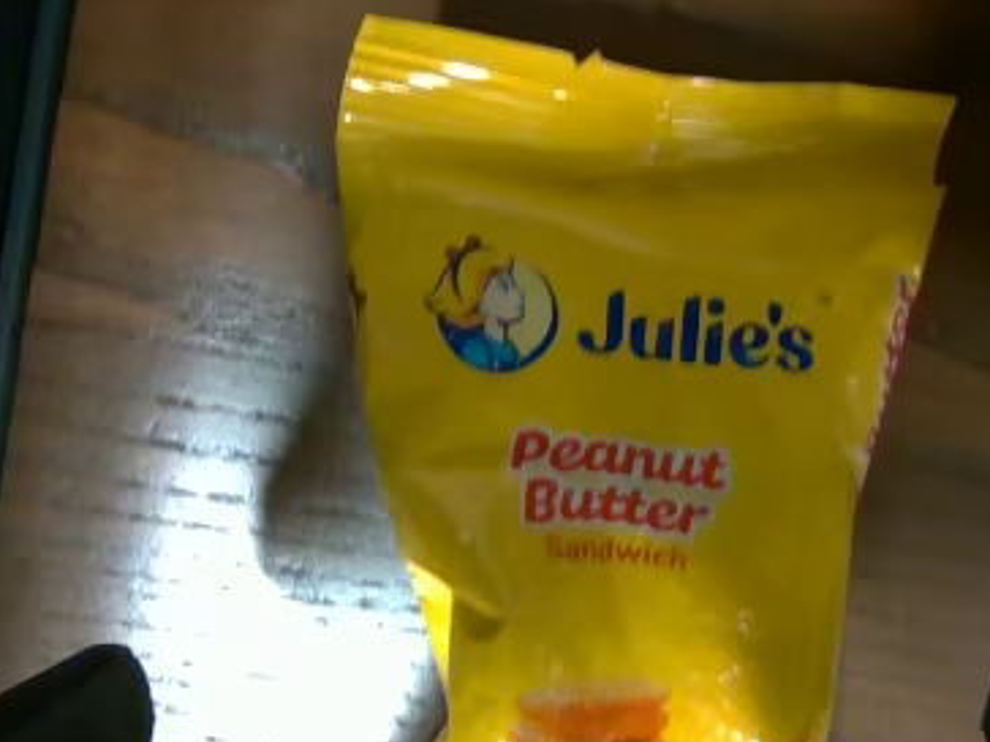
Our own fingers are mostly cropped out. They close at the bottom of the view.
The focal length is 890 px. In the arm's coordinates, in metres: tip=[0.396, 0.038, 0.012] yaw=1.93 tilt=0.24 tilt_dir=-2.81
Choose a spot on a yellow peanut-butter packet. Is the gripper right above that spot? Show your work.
Yellow peanut-butter packet: pixel (637, 235)
Where the gripper would land: (553, 714)
Gap right in the picture: about 0.009 m
Gap up in the picture: about 0.051 m
Picture right, in the arm's axes = (cos(yaw), sin(yaw)) = (cos(1.93), sin(1.93)) = (-0.352, 0.936)
Picture up, in the arm's axes = (-sin(yaw), cos(yaw)) = (-0.936, -0.352)
Move = gap right * picture right + gap up * picture up = 0.009 * (-0.352, 0.936) + 0.051 * (-0.936, -0.352) = (-0.051, -0.010) m
Target = tip + move = (0.396, 0.038) + (-0.051, -0.010) = (0.345, 0.028) m
Distance to move = sqrt((-0.051)^2 + (-0.010)^2) = 0.052 m
Lined up (within 0.02 m)? 0.052 >= 0.02, so no
